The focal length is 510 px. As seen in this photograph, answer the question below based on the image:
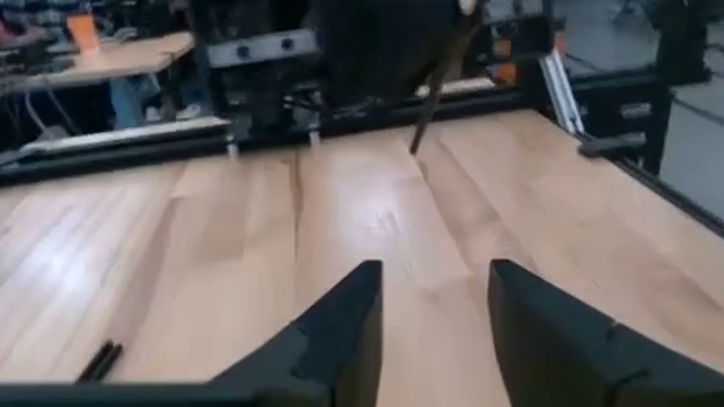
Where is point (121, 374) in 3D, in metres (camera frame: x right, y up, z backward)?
(-0.155, -0.111, -0.339)

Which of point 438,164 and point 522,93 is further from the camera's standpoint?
point 522,93

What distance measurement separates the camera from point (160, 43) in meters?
2.15

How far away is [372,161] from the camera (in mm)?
606

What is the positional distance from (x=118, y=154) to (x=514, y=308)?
0.69 meters

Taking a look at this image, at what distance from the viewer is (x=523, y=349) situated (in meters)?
0.08

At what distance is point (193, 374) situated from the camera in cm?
32.9

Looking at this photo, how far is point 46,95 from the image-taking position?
1.92 metres

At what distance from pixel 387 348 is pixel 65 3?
247.0cm

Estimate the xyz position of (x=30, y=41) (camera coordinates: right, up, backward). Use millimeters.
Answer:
(-1231, 603, -1954)

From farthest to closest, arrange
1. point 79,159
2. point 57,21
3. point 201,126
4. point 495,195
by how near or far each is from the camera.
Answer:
point 57,21 → point 201,126 → point 79,159 → point 495,195

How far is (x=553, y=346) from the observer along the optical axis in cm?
7.1

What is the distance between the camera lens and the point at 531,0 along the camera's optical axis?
25.7 centimetres

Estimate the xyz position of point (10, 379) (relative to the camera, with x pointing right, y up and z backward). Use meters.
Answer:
(-0.231, -0.116, -0.348)

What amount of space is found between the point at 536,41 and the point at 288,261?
267 mm

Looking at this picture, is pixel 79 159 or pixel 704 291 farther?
pixel 79 159

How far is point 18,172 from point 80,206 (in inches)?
6.08

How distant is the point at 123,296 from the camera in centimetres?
42.0

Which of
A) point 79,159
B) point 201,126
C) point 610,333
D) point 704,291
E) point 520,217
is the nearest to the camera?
point 610,333

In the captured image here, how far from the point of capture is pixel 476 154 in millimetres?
585

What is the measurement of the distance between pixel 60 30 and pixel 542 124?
2.20 m

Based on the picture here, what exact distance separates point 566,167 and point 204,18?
0.41 meters

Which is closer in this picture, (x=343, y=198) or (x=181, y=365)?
(x=181, y=365)
